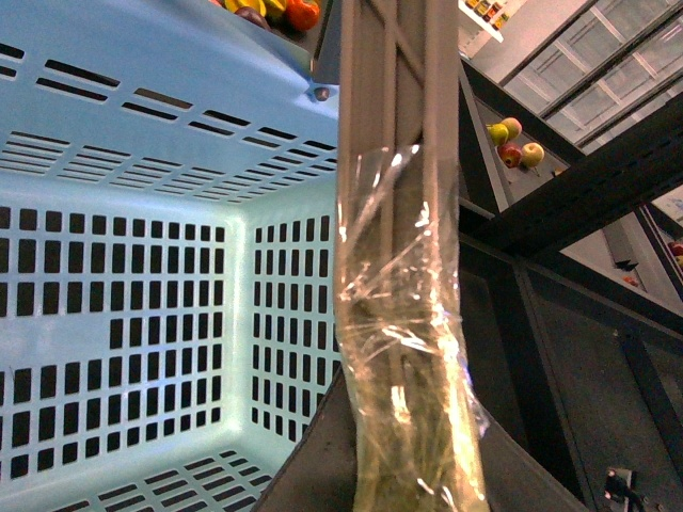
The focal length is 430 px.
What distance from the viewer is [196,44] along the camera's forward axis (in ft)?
0.433

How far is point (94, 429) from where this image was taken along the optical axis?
28.6cm

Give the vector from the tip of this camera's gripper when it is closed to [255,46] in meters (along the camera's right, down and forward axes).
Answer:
(-0.040, -0.093, 0.044)

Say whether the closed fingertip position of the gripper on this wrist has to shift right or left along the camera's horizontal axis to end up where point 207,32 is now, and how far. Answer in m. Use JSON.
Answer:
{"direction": "left", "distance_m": 0.052}

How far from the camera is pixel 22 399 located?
0.851 feet

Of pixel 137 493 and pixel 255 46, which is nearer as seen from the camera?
pixel 255 46

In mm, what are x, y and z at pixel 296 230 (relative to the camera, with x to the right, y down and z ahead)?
(-35, -24, 326)

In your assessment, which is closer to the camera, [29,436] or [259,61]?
[259,61]

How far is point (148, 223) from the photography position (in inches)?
12.49

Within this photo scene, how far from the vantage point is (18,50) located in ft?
0.434

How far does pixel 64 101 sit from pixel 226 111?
0.190ft

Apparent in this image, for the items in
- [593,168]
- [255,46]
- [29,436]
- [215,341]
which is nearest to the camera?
[255,46]

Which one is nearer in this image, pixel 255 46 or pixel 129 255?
pixel 255 46

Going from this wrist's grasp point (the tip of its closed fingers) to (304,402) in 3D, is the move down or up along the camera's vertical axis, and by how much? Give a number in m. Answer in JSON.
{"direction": "down", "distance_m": 0.084}

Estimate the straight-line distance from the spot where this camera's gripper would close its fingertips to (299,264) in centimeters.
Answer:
22.8

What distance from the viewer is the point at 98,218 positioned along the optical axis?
0.957ft

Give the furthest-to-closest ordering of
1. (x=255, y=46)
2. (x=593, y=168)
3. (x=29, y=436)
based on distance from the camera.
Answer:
(x=593, y=168)
(x=29, y=436)
(x=255, y=46)

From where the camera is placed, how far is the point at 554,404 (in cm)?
73.5

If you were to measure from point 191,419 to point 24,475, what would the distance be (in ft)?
0.346

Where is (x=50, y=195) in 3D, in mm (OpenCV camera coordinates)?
(-186, -42, 270)

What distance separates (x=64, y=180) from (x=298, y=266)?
161 millimetres

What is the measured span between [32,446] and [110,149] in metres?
0.195

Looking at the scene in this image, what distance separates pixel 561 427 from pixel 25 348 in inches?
29.97

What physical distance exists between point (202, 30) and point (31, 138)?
0.113 metres

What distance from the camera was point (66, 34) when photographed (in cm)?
12.3

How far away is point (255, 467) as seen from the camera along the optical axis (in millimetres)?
313

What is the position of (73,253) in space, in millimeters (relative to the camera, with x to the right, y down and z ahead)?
(-176, -6, 277)
